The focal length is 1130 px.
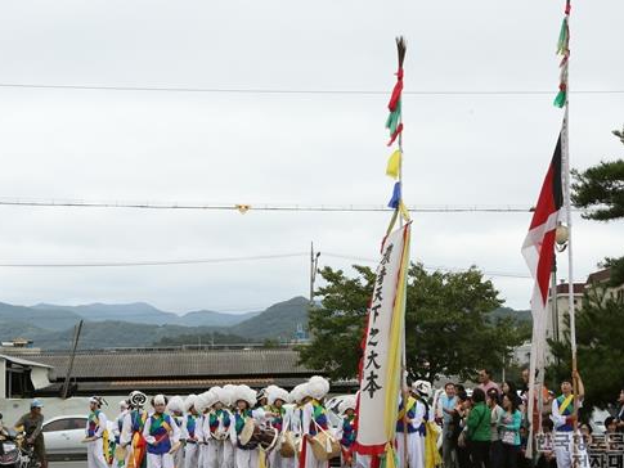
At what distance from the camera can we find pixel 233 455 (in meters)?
21.0

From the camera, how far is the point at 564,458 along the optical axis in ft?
60.0

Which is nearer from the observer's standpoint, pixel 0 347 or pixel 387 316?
pixel 387 316

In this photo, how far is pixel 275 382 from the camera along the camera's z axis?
50952 mm

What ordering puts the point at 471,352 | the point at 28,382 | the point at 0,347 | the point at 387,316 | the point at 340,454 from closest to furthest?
the point at 387,316 < the point at 340,454 < the point at 471,352 < the point at 28,382 < the point at 0,347

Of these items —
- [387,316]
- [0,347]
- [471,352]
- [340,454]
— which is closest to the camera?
[387,316]

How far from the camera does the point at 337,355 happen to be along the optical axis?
41250 millimetres

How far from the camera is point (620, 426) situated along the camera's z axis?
1870 centimetres

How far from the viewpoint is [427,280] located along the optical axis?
136 feet

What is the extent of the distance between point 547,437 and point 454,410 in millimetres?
2207

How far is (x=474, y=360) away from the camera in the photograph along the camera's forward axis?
40.8 metres

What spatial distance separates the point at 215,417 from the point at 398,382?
553cm

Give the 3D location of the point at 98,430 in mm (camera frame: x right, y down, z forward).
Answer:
(-4178, 3841, 22300)

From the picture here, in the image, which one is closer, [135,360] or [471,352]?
[471,352]

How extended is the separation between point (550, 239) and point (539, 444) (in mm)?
3379

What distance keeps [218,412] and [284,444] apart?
175cm

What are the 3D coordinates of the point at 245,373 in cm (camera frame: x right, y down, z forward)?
(-306, 639, 5199)

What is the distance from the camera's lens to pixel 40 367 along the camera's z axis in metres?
51.5

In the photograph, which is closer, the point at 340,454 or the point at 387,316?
the point at 387,316

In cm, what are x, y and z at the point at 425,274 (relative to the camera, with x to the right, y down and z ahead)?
(425, 152, 4237)

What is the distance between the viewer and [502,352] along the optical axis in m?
42.1

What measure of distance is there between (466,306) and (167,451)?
957 inches

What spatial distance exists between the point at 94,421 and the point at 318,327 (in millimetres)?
20773
